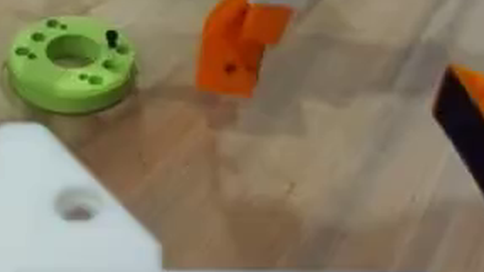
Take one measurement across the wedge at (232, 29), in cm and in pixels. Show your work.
Real size ≈ 4.1 cm
Endpoints: (207, 17), (266, 47)
Size in the image = √((266 - 207)² + (47 - 17)²) = 66 px
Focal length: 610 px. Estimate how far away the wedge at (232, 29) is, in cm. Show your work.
Depth = focal length · real size / size in the image = 610 · 4.1 / 66 = 37.9 cm
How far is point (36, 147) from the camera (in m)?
0.122
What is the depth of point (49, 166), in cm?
11.8
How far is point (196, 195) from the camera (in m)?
0.365
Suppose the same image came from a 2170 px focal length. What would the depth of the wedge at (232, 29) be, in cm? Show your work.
Depth = focal length · real size / size in the image = 2170 · 4.1 / 66 = 134.8 cm
